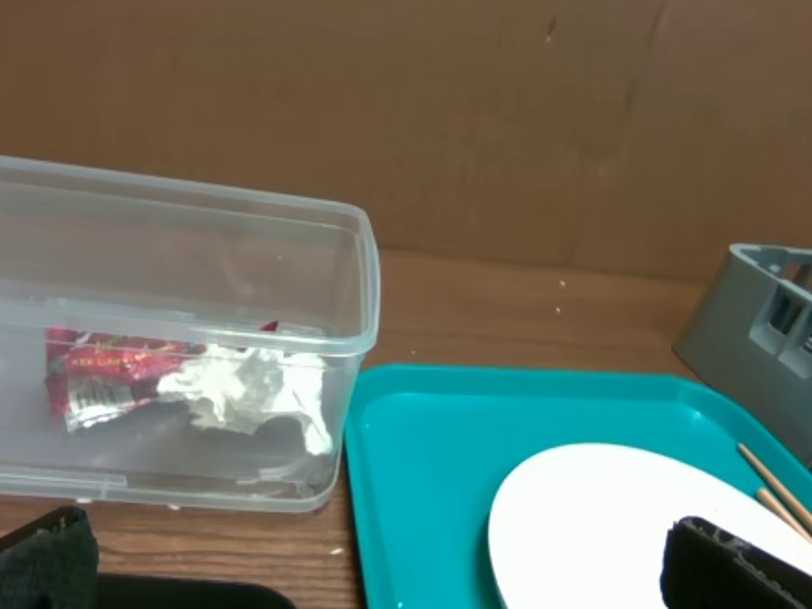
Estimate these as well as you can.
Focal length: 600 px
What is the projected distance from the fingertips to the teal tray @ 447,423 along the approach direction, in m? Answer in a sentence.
The remaining forward travel before the fingers are even with the teal tray @ 447,423 is 0.251 meters.

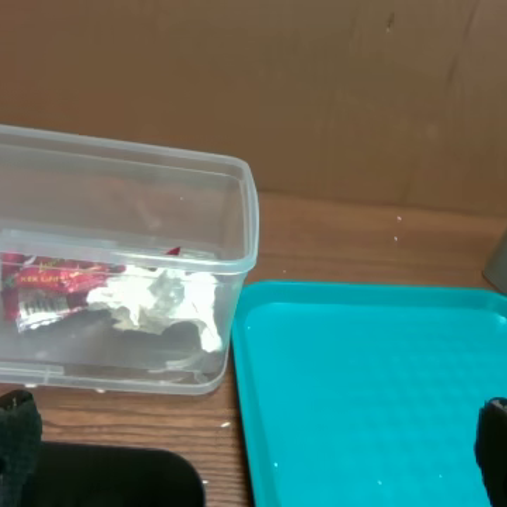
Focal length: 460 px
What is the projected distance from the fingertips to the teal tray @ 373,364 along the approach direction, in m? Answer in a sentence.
The remaining forward travel before the fingers are even with the teal tray @ 373,364 is 0.217 meters.

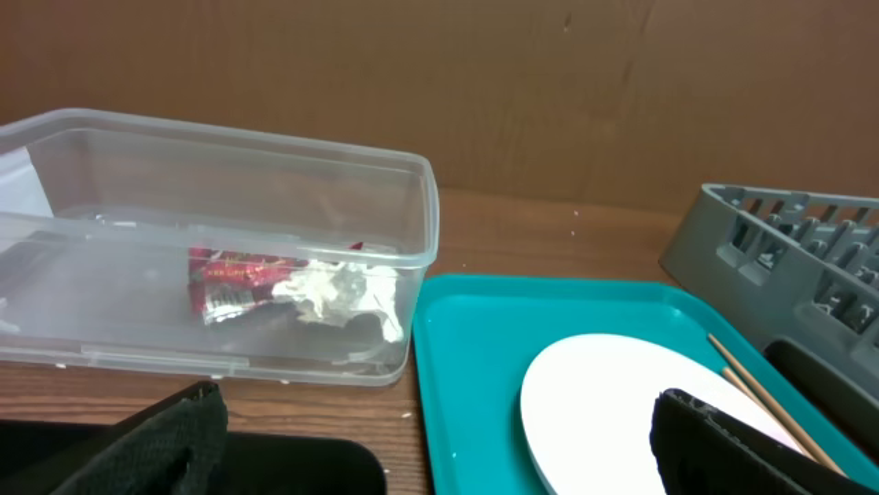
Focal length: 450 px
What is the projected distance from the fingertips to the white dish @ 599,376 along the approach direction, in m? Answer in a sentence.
The remaining forward travel before the fingers are even with the white dish @ 599,376 is 0.188 meters.

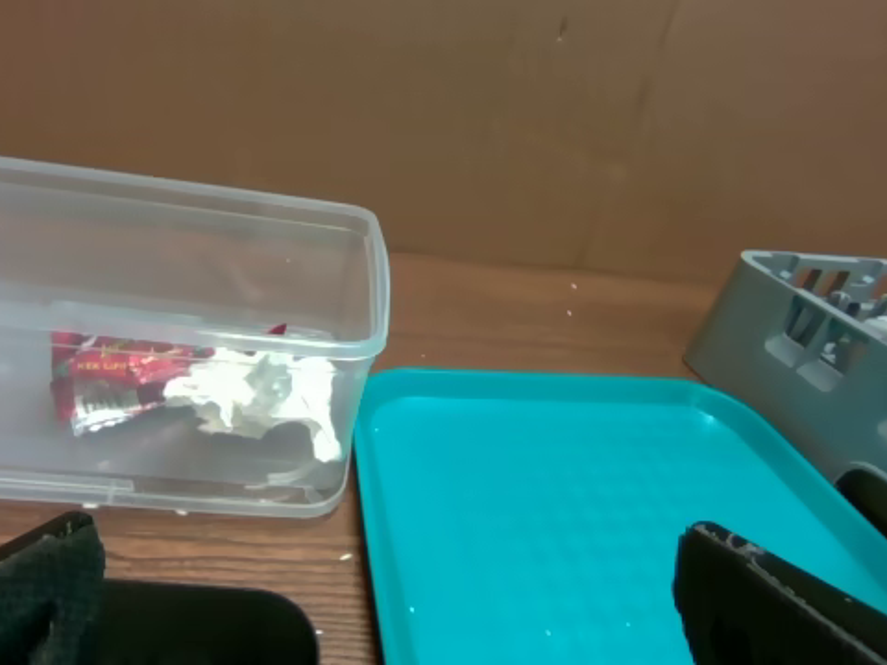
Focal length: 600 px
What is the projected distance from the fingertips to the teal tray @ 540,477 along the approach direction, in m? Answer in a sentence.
The remaining forward travel before the fingers are even with the teal tray @ 540,477 is 0.217 meters.

